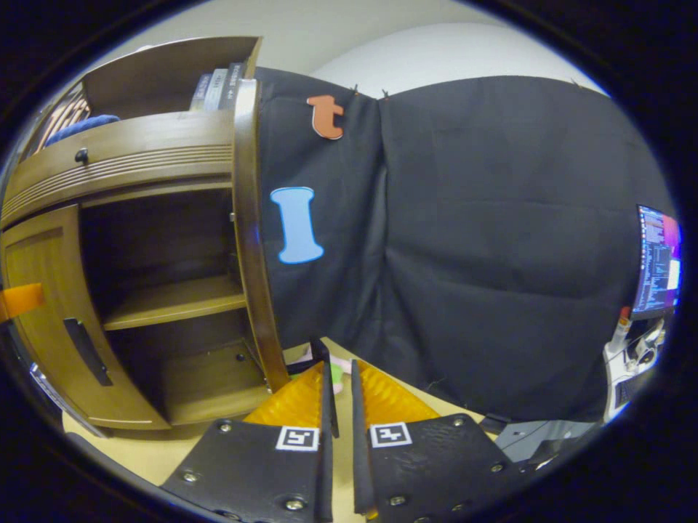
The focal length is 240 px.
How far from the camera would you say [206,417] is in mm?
286

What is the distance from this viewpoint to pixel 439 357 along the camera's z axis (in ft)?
2.740

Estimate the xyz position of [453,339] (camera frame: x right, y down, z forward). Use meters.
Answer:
(0.408, 0.336, 0.789)

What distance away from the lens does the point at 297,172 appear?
737 mm

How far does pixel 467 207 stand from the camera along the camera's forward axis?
720 mm

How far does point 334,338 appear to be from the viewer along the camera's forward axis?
91.8 cm

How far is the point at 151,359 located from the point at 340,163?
1021mm

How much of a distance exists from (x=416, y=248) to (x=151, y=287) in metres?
0.875

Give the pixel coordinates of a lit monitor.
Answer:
(656,257)

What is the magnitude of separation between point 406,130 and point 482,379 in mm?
1199

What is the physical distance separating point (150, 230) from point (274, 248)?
1.287 feet

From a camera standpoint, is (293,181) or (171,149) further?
(293,181)

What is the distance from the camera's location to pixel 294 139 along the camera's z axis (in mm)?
708

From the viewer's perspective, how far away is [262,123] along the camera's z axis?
631 mm

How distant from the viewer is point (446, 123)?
0.711 meters

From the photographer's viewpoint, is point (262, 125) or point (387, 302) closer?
point (262, 125)

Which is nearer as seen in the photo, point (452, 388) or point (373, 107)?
point (452, 388)

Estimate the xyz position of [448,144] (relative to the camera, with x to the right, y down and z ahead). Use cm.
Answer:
(38.5, -50.4, 72.7)
